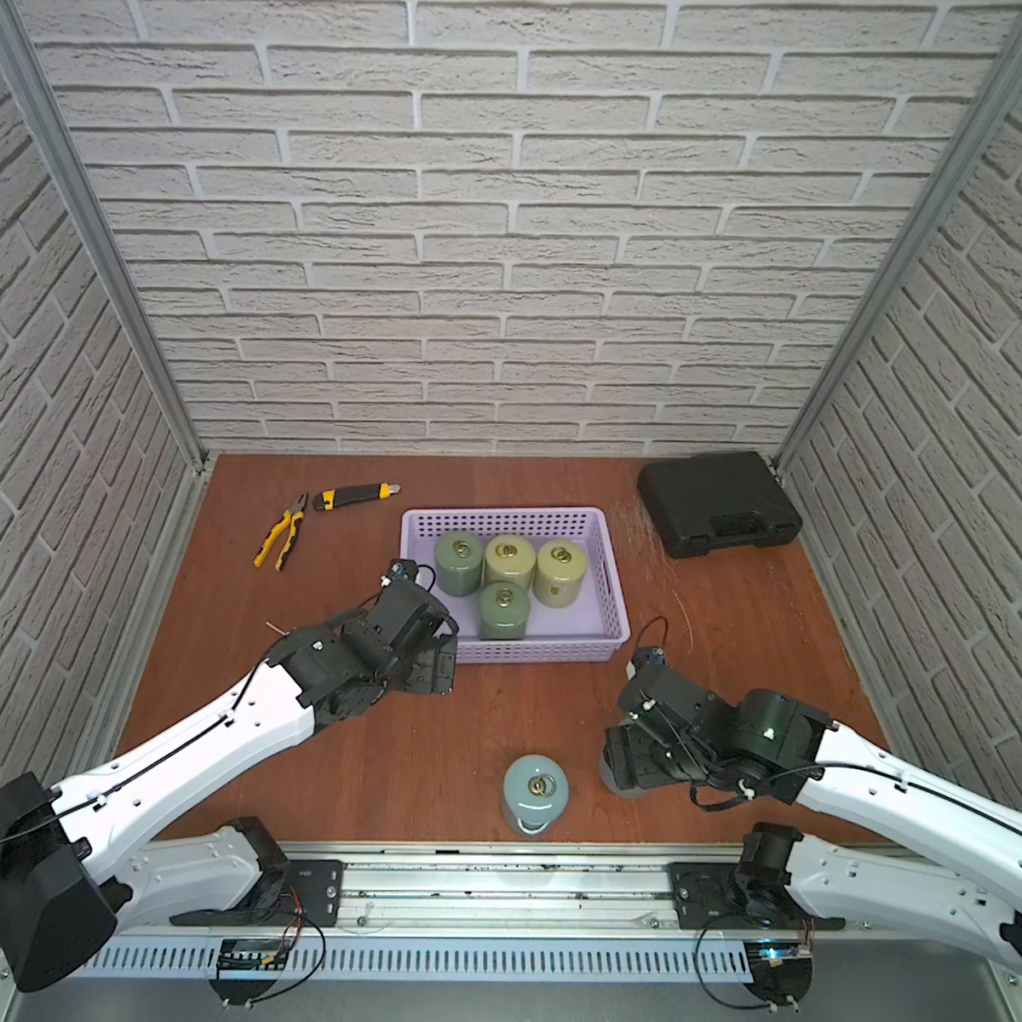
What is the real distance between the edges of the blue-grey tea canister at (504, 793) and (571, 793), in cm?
8.1
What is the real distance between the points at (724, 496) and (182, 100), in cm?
100.7
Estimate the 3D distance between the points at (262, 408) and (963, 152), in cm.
113.3
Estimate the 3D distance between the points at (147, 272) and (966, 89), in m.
1.153
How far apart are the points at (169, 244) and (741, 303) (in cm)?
90.6
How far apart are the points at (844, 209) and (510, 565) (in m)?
0.710
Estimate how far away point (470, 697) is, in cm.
92.1
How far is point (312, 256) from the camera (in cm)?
94.9
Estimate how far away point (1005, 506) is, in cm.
76.1
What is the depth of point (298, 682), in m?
0.512
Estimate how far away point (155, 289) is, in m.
0.990
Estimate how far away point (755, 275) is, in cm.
97.1
